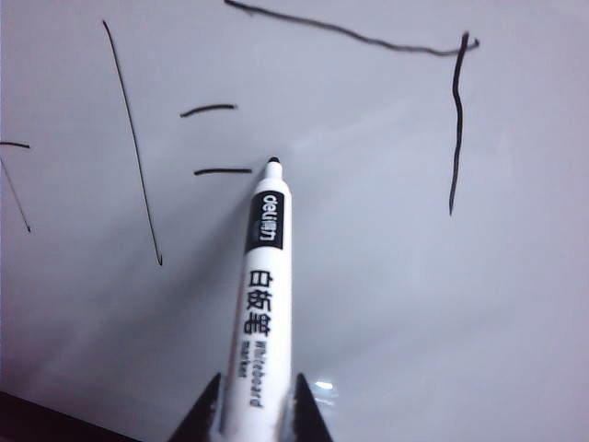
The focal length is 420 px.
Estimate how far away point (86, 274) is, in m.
0.269
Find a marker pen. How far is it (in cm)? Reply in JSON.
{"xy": [259, 373], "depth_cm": 9.2}
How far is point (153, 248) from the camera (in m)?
0.233
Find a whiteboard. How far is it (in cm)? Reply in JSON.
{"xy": [443, 322], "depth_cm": 19.6}
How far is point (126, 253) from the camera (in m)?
0.243
